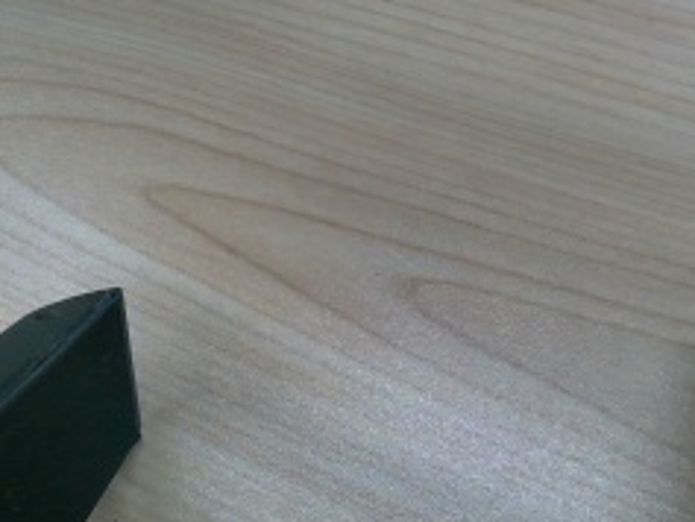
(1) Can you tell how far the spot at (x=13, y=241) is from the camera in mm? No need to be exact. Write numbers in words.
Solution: one hundred nineteen millimetres
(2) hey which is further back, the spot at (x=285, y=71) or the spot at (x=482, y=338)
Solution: the spot at (x=285, y=71)
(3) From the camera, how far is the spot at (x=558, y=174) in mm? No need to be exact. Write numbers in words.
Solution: one hundred nineteen millimetres
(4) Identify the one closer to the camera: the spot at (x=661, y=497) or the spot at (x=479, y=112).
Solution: the spot at (x=661, y=497)
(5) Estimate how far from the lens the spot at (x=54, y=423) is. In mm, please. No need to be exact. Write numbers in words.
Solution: sixty-eight millimetres
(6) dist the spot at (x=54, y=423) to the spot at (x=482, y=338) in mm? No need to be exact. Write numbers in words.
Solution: sixty-four millimetres
